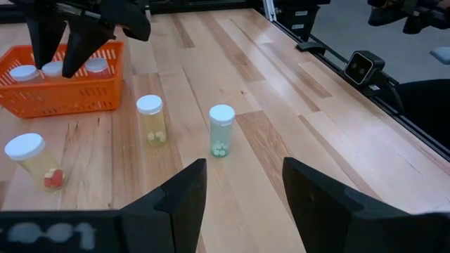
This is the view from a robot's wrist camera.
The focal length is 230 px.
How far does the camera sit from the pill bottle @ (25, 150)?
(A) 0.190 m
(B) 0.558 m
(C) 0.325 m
A
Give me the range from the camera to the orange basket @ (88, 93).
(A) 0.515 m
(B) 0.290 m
B
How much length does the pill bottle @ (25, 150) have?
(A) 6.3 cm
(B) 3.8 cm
A
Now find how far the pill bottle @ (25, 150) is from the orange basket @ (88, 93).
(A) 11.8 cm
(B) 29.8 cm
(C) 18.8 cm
A
